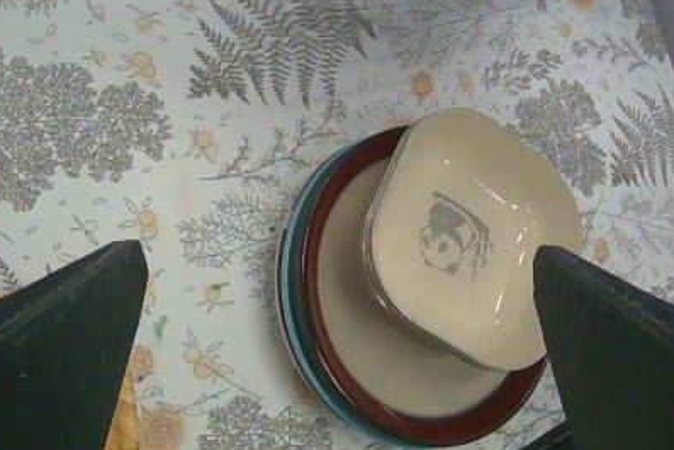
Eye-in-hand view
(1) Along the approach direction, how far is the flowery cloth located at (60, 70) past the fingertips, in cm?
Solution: about 20.4 cm
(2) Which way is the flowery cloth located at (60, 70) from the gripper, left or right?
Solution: left
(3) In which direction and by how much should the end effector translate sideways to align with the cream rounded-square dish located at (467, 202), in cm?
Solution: right 8.3 cm
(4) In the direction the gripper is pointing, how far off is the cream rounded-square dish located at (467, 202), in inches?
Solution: about 7.5 in
